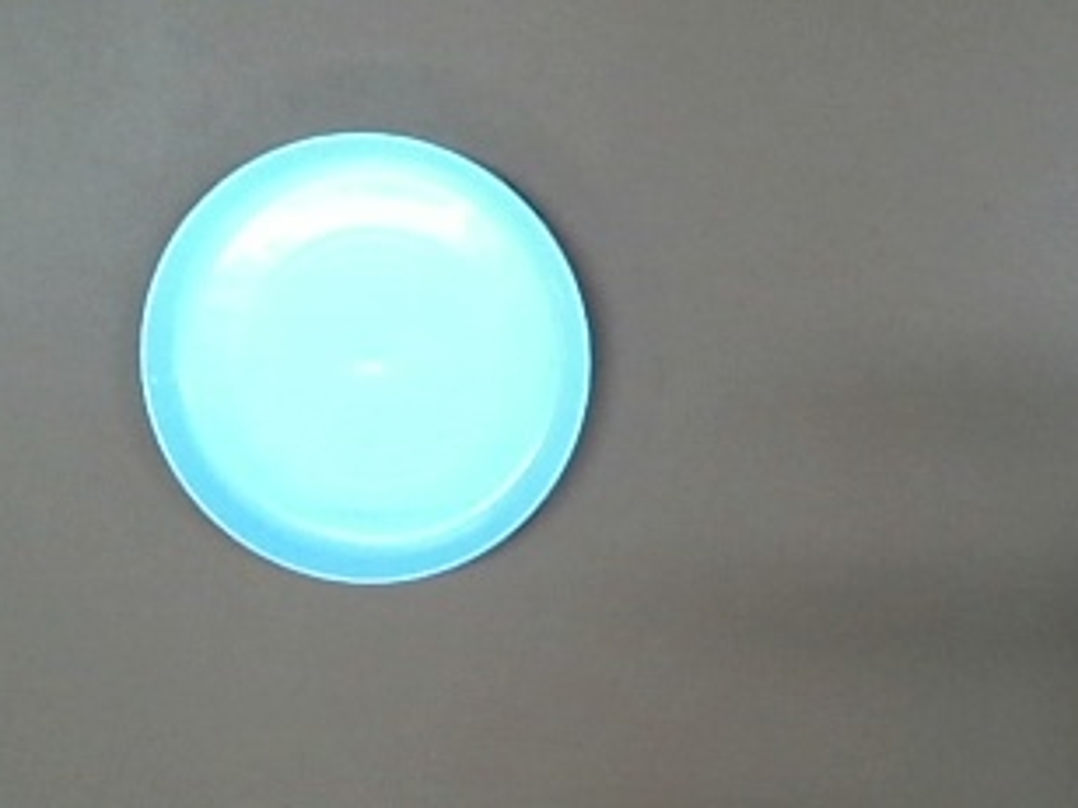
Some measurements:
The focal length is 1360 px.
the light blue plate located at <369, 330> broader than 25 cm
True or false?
False.

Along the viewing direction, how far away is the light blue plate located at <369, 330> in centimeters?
56.7

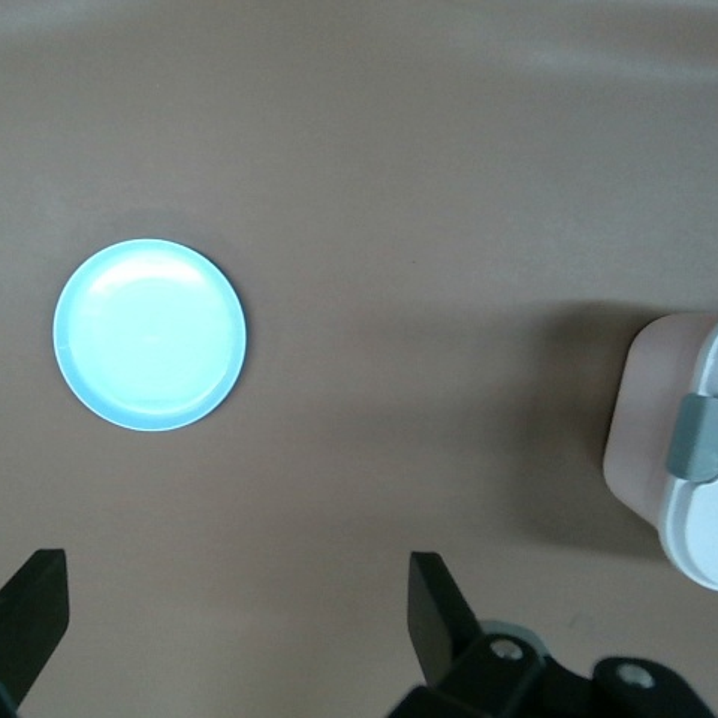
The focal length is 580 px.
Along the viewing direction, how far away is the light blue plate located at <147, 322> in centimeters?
56.7

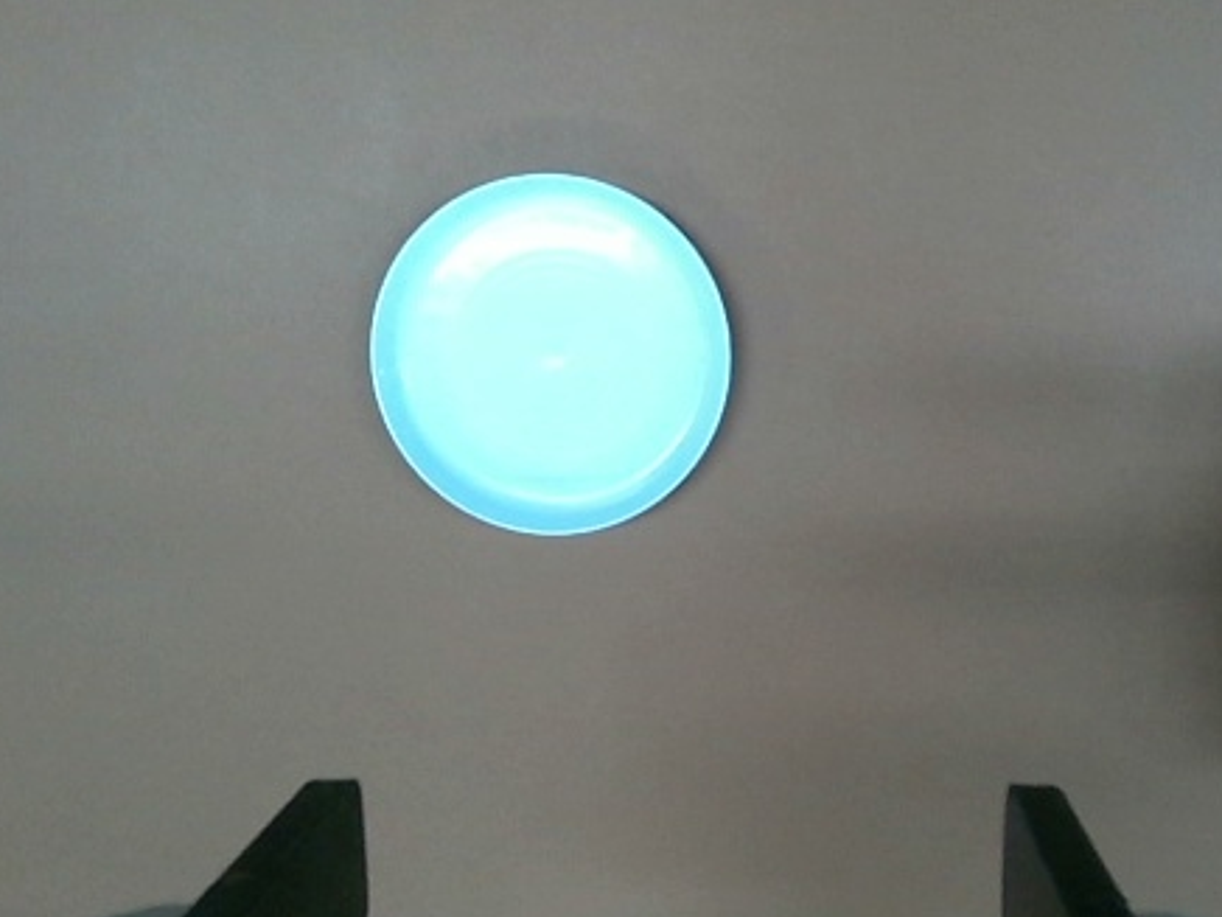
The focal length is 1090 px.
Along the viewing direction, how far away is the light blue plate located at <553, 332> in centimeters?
56.7

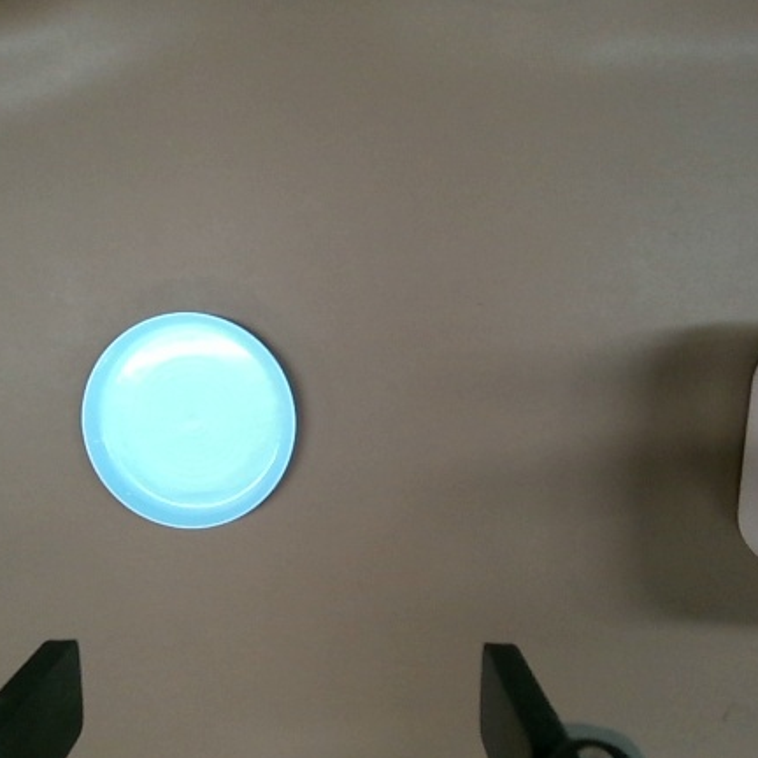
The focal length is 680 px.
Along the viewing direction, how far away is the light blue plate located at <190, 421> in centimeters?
59.2

